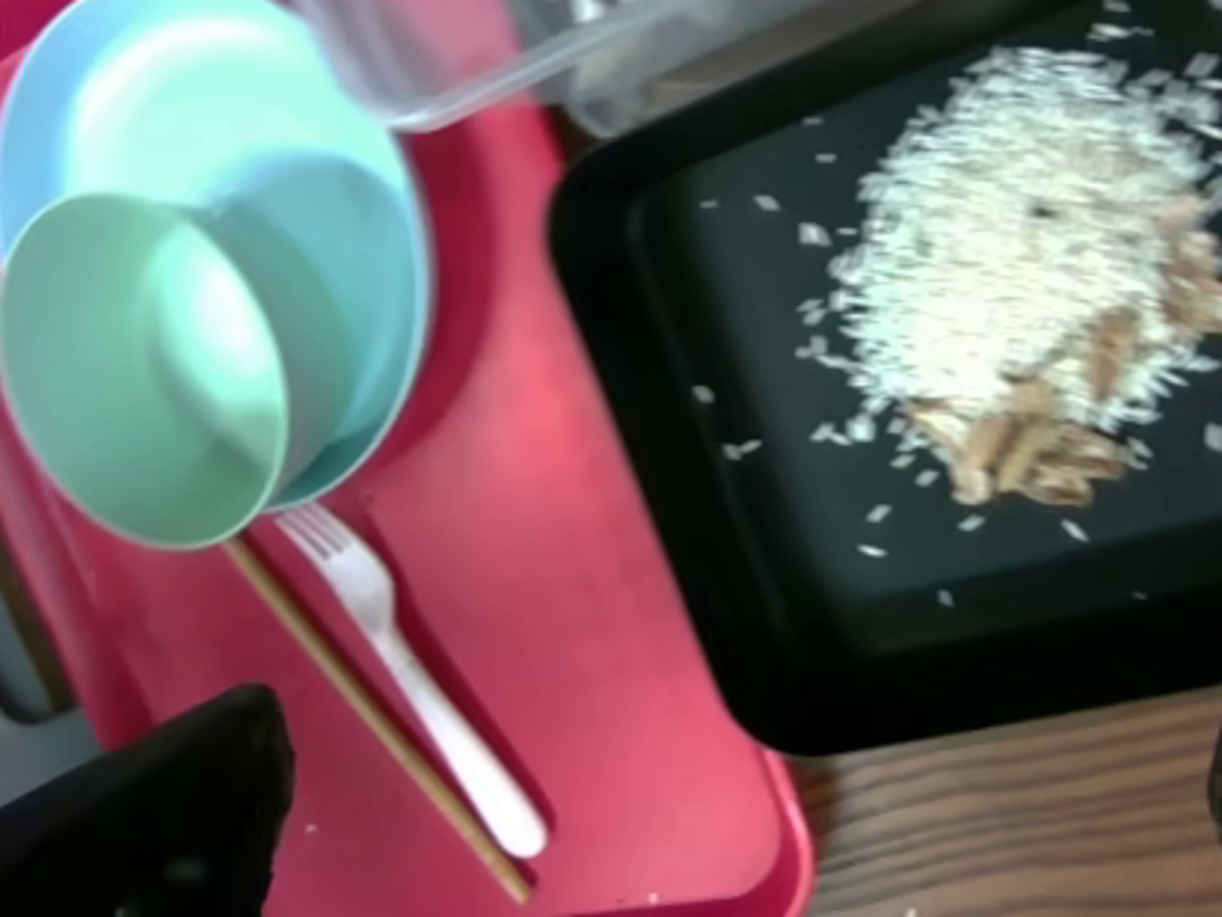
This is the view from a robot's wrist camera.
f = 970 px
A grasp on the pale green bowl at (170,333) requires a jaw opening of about 4.7 inches.
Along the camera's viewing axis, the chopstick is 14.5 inches out.
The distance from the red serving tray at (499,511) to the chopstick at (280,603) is 4.1 inches.
